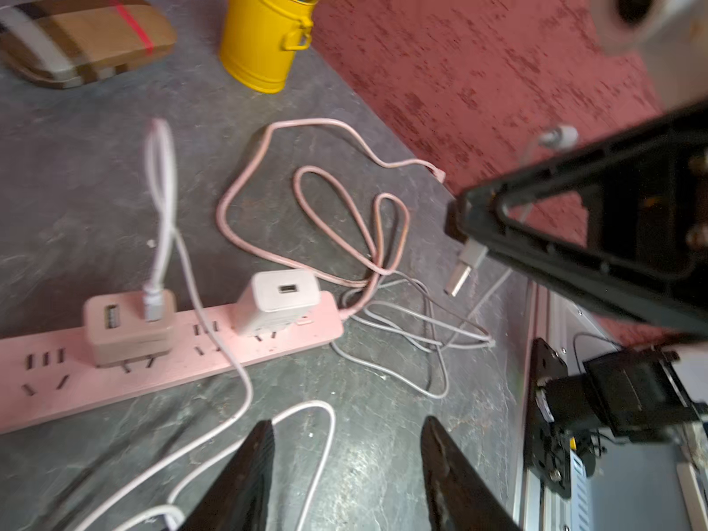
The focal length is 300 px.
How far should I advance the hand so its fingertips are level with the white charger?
about 4.1in
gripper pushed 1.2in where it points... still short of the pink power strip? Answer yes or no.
yes
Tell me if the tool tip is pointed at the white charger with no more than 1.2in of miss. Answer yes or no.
no
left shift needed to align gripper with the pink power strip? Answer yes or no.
yes
